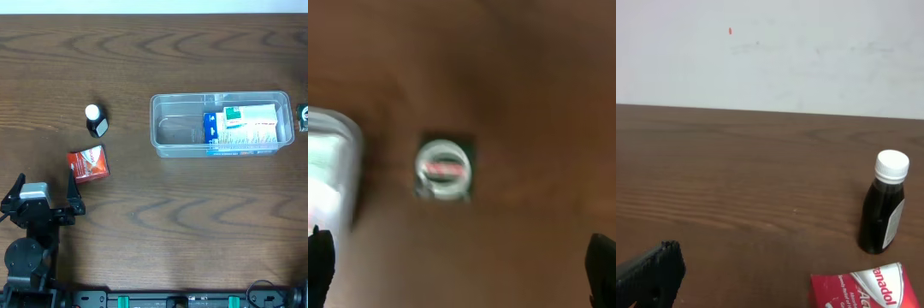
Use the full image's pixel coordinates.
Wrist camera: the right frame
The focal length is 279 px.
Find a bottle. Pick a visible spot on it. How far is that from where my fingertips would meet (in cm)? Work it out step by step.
Where the fingertips would meet: at (805, 252), depth ~ 9.5 cm
Bottle: at (887, 205), depth ~ 26.9 cm
Forward = object depth - fingertip depth = 26.9 - 9.5 = 17.4 cm
Right of the fingertips ~ 7.7 cm
Down from the fingertips ~ 1.6 cm
Straight-line distance = sqrt(forward**2 + right**2 + down**2) = sqrt(17.4**2 + 7.7**2 + 1.6**2) = 19.1 cm
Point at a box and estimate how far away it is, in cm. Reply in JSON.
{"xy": [865, 289], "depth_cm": 22.8}
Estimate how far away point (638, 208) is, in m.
0.355
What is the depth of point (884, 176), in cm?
25.7
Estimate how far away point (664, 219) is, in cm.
34.0
